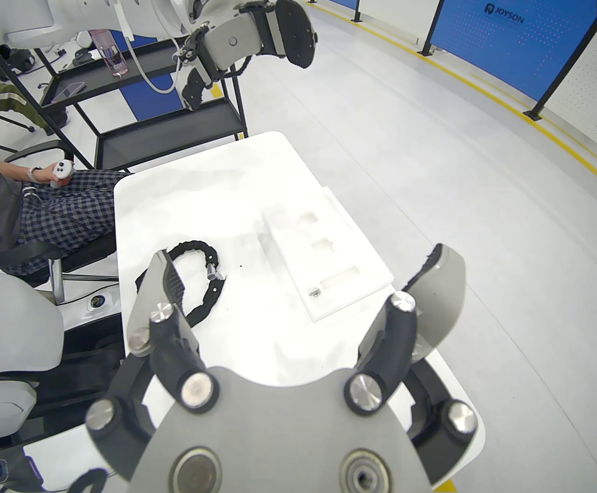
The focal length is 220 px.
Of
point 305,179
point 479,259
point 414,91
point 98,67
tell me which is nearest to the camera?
point 305,179

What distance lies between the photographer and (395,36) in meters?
2.70

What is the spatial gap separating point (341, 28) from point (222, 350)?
13.549ft

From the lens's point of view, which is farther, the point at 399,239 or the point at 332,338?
the point at 399,239

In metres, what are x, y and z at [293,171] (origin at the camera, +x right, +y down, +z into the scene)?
(-0.003, -0.209, 0.713)

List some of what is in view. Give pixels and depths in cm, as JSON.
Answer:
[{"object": "key", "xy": [314, 292], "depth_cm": 48.8}, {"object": "tray", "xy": [326, 252], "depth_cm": 53.7}, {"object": "seated person", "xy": [50, 205], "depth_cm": 65.1}, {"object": "black shelf cart", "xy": [163, 126], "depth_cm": 117.7}]

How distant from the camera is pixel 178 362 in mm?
68

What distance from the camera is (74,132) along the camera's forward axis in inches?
72.02

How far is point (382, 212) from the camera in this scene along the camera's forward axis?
136.0 centimetres

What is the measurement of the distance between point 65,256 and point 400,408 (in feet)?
3.35

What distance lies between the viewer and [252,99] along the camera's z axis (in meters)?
2.03

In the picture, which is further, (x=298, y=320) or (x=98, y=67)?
(x=98, y=67)

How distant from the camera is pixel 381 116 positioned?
1.86 meters

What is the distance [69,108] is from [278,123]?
86.29 inches

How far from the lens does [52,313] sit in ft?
1.41

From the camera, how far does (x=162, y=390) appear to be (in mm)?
420

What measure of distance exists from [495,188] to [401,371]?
194.6 centimetres

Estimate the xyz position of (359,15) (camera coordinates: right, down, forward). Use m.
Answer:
(0.948, -3.183, 2.979)
